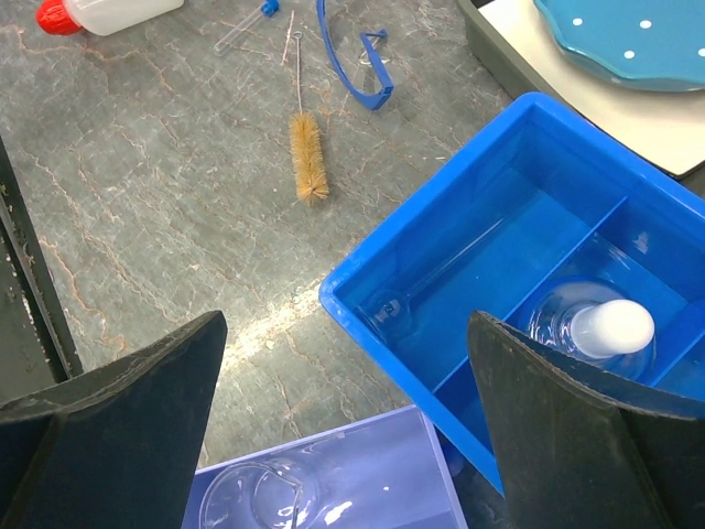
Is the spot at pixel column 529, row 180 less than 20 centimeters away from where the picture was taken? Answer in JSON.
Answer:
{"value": false}
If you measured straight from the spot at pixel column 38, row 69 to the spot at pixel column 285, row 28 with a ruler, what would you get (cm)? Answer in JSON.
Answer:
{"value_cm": 29}
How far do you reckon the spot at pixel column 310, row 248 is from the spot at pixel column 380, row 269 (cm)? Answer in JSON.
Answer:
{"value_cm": 9}
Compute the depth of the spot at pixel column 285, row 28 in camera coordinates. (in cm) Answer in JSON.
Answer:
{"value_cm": 44}
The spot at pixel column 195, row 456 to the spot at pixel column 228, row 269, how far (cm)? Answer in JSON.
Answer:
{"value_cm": 26}
